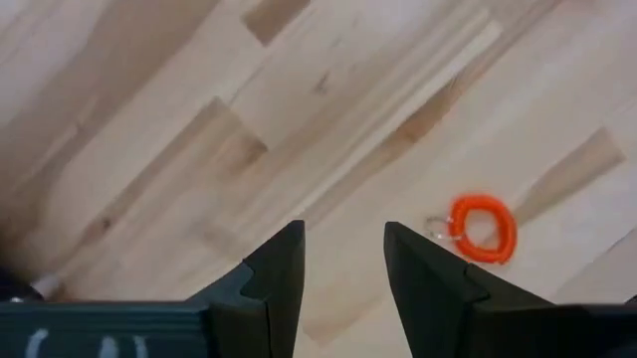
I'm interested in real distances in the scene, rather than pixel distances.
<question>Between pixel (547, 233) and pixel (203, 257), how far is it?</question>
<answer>About 9.8 in.</answer>
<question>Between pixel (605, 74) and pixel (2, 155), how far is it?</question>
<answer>About 15.1 in.</answer>
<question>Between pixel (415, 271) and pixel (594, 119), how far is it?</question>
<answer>About 9.0 in.</answer>
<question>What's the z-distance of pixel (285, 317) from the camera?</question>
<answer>Maybe 2.9 in.</answer>
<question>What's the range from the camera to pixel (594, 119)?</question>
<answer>It's 8.7 in away.</answer>
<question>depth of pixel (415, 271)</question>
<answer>3.2 in from the camera.</answer>
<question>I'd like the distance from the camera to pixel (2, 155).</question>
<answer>It's 7.4 in away.</answer>
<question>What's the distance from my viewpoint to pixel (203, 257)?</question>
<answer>Depth: 8.5 in.</answer>
